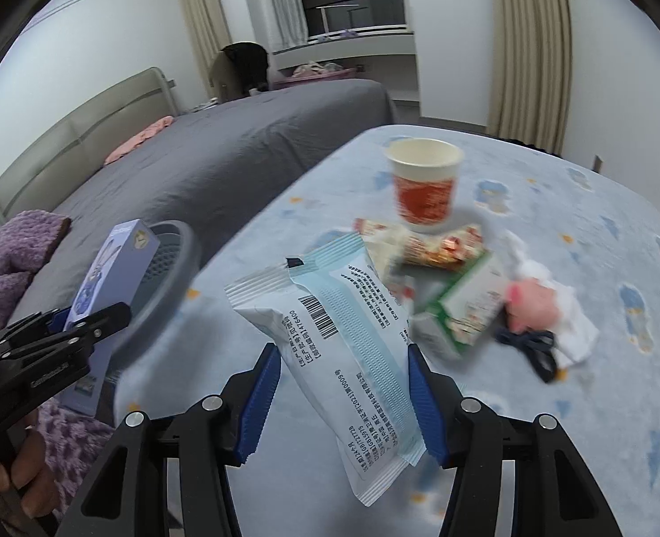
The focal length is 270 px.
the spot at pixel (236, 435) distance from viewpoint = 6.2 cm.
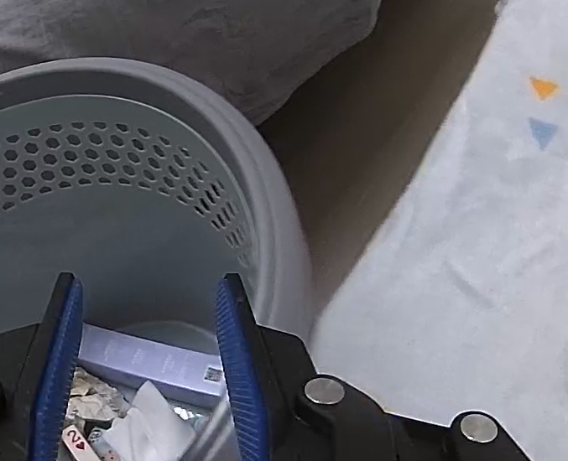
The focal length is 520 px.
the spot at pixel (149, 13) distance from viewpoint = 37.1 cm.
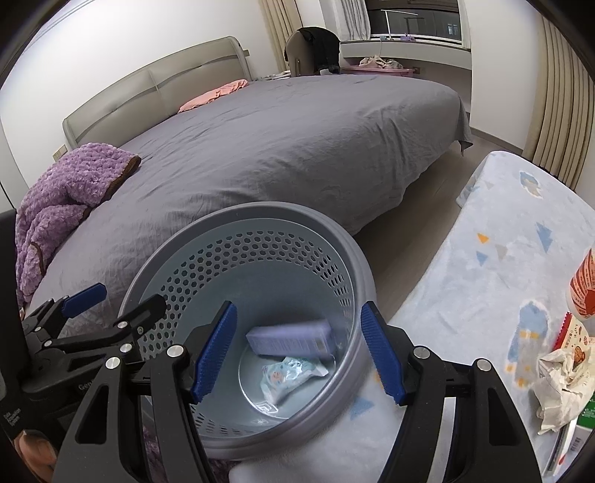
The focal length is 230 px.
the spot at pixel (260, 322) distance from viewpoint = 38.6 cm.
